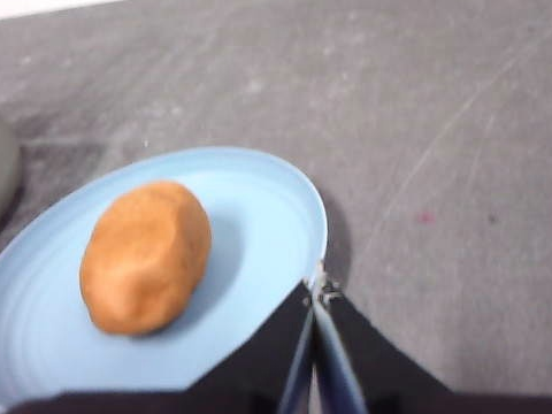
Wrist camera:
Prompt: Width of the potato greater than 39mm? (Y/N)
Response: Y

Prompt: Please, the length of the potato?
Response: approx. 88mm

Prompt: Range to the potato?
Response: approx. 245mm

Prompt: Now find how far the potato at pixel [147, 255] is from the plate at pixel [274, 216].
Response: approx. 97mm

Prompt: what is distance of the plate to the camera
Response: approx. 325mm

